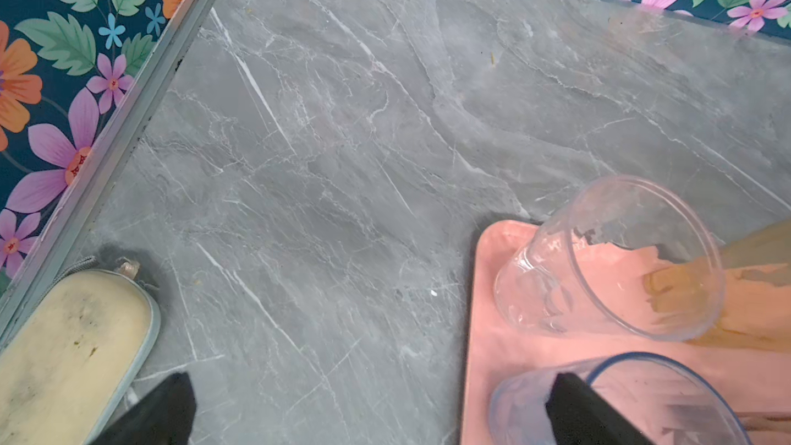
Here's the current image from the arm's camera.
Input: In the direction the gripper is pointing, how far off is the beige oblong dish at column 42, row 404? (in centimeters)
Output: about 8.1cm
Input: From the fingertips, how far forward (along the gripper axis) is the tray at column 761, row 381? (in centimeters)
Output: about 14.3cm
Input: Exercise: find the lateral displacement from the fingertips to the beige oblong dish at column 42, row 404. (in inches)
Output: left by 8.1in
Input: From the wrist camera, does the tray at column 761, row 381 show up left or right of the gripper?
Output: right
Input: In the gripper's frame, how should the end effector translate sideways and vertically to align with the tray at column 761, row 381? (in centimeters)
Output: right by 32.0cm, then down by 19.0cm
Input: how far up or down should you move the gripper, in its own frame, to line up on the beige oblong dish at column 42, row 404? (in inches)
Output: down by 5.0in
